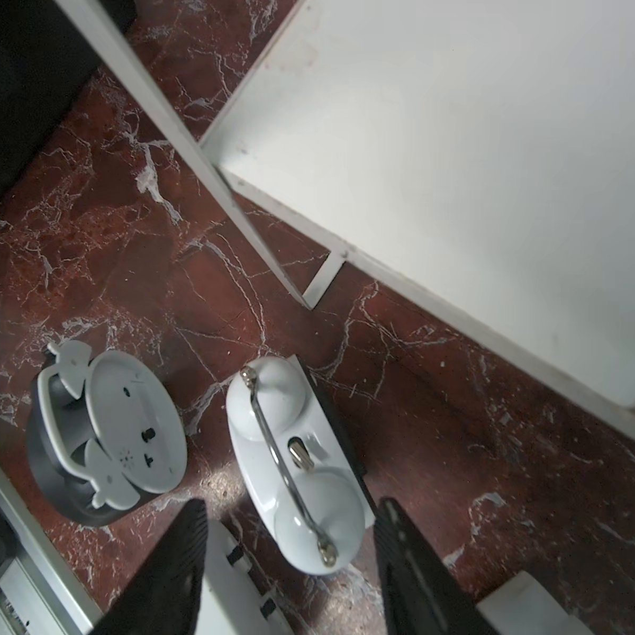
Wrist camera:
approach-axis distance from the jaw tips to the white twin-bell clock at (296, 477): 4 cm.
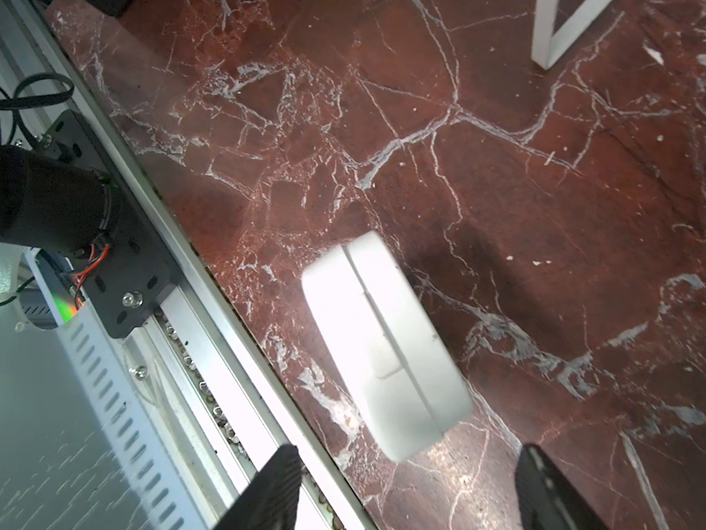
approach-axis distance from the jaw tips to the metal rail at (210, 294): 17 cm.
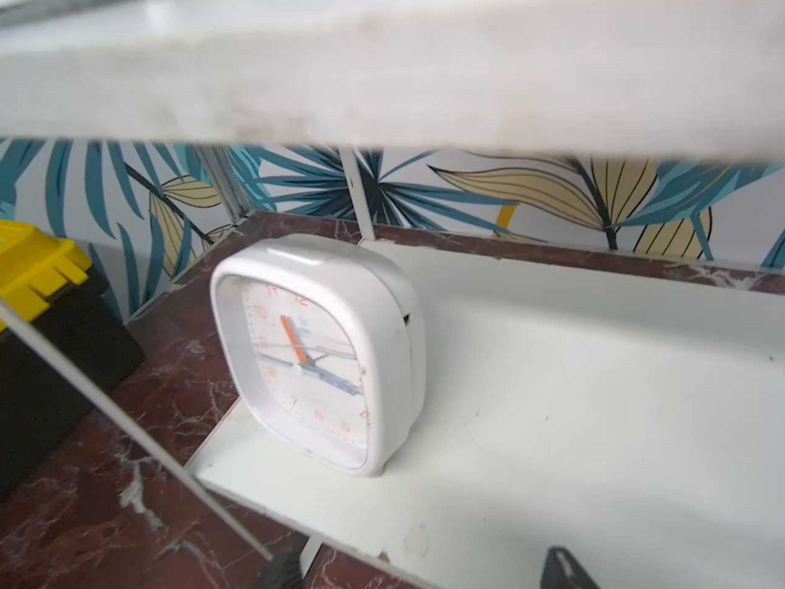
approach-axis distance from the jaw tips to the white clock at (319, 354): 9 cm.
